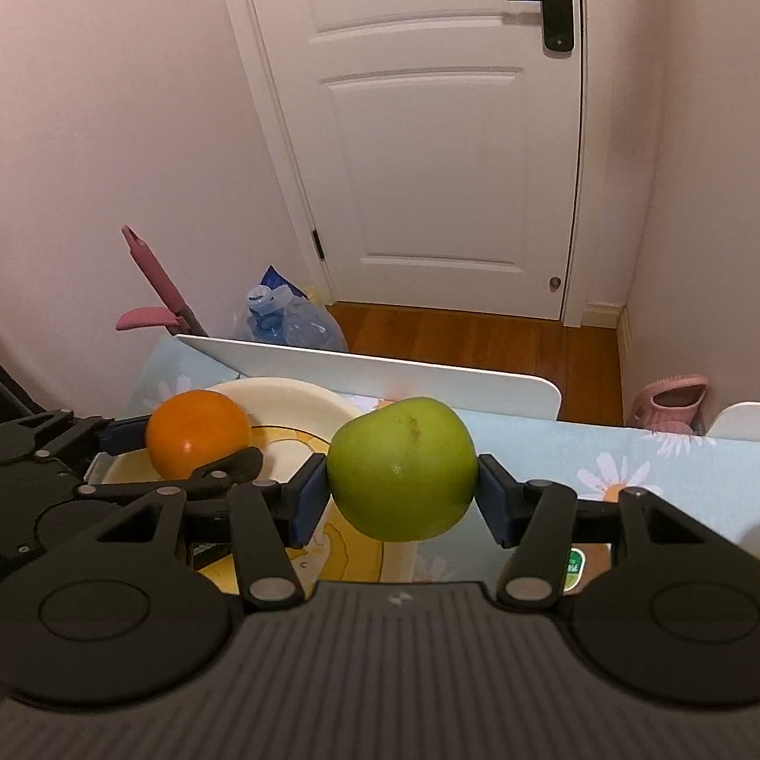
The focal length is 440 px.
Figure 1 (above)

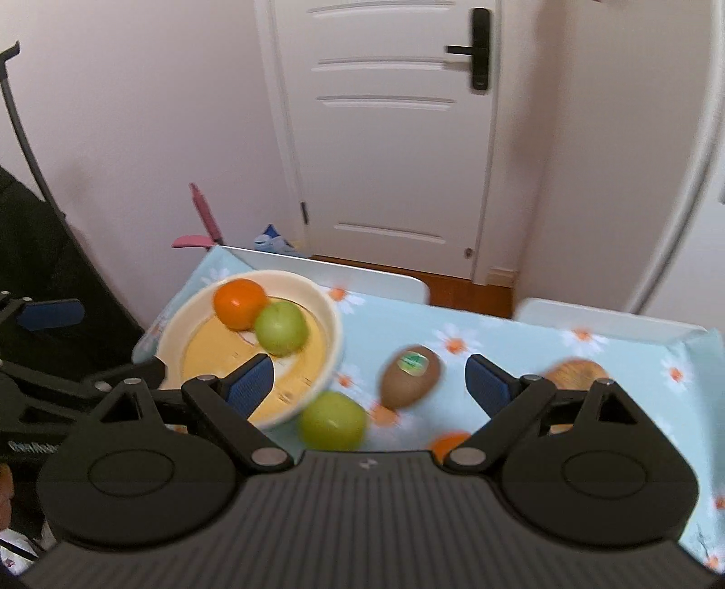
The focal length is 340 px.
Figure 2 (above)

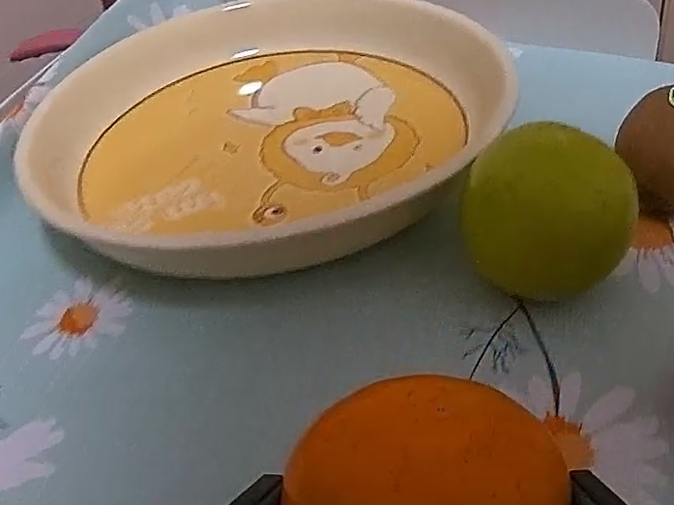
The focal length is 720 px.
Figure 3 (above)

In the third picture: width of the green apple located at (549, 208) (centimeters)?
For the green apple located at (549, 208), the width is 5.2 cm.
